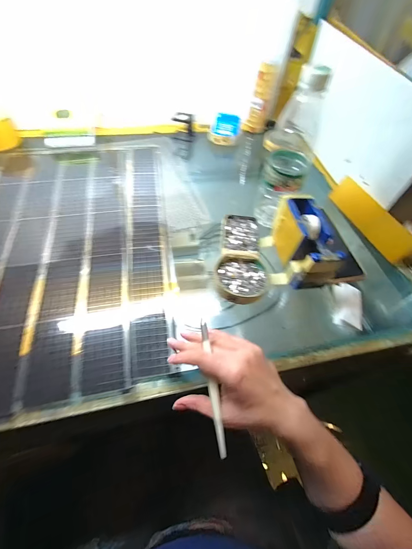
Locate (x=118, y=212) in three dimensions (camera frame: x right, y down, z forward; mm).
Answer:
(-157, -111, 449)

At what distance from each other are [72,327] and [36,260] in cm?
13.7

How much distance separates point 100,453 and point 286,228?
0.58 meters

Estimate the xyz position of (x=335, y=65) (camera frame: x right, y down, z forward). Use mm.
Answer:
(271, -438, 520)

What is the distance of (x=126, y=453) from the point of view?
1.729ft

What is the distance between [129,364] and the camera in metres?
0.30

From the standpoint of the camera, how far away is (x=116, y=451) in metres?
0.53

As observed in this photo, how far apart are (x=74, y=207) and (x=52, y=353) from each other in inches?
10.72

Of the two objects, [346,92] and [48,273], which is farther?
[346,92]

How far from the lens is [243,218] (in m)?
0.45

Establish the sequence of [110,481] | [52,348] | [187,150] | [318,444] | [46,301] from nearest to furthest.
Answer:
[318,444] → [52,348] → [46,301] → [110,481] → [187,150]

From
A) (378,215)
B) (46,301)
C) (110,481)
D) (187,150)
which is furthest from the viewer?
(187,150)

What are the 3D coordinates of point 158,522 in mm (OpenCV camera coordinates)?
(-91, 471, 472)

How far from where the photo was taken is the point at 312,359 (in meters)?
0.33

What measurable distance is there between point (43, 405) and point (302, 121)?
2.480ft

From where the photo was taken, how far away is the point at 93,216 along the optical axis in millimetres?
439

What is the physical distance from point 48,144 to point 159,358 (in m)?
0.56

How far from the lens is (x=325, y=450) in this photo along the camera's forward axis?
0.858 ft

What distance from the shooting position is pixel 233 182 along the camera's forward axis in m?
0.82

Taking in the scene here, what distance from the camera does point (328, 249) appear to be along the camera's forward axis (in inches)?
12.86

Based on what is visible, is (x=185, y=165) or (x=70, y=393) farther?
(x=185, y=165)

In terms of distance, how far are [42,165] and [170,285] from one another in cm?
41.3

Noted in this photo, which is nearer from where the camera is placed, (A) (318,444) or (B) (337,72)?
(A) (318,444)
